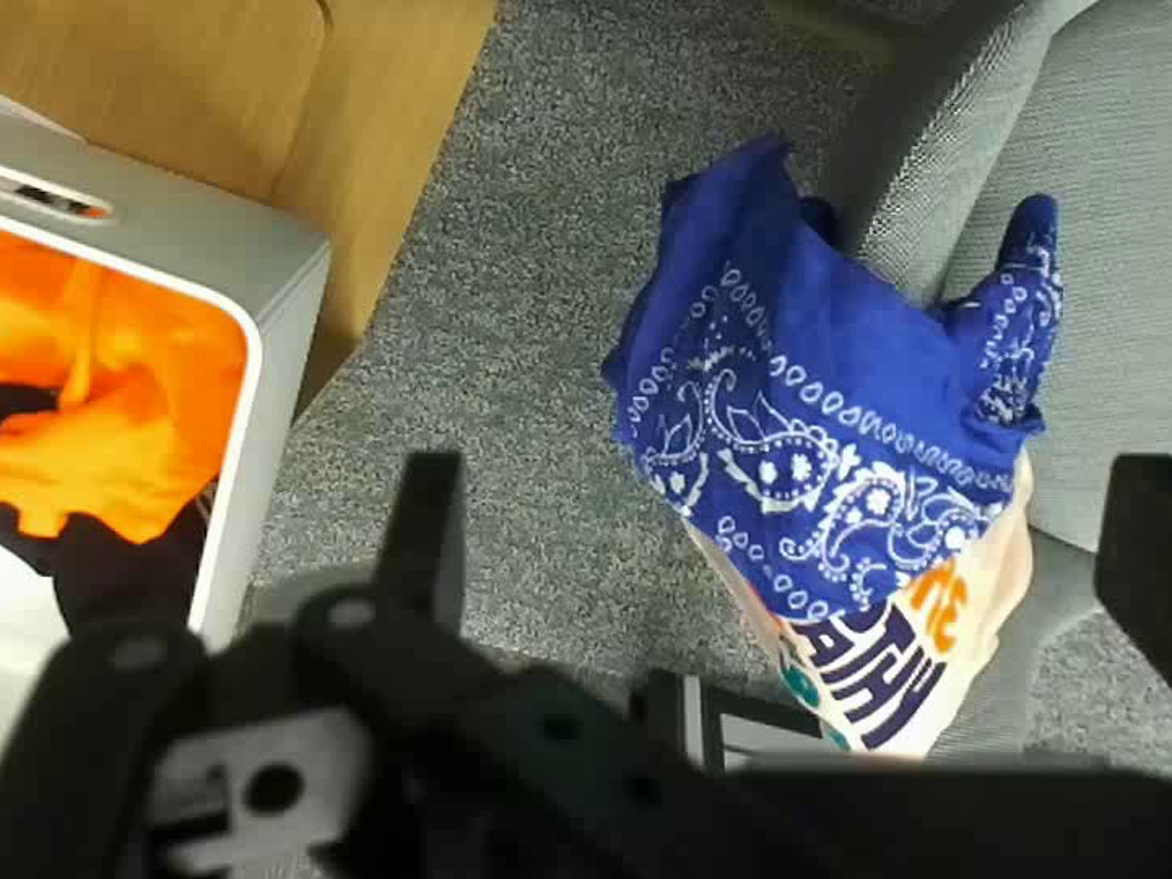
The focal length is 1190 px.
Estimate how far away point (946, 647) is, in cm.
57.6
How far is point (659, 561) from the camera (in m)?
1.47
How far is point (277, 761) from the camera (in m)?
0.11
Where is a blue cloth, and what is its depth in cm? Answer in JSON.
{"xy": [828, 415], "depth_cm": 51.8}
